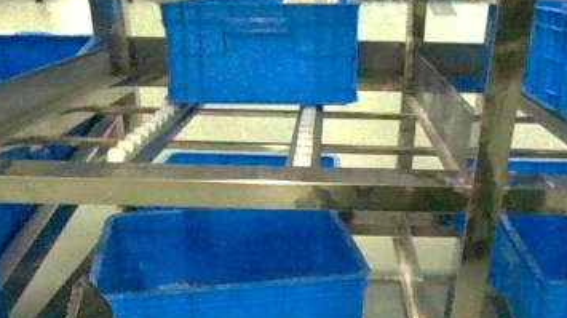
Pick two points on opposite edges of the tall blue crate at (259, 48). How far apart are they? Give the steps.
True size ≈ 29.5 cm
Endpoints: (168, 48), (356, 48)
Apparent size = 356 − 168 = 188 px
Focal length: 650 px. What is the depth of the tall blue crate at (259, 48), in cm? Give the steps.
Depth = focal length × true size ÷ apparent size = 650 × 29.5 ÷ 188 = 102.0 cm
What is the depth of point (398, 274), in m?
1.50
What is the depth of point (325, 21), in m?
1.00
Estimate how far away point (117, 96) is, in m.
1.31
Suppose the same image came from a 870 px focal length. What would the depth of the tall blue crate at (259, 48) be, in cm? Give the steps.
Depth = focal length × true size ÷ apparent size = 870 × 29.5 ÷ 188 = 136.5 cm
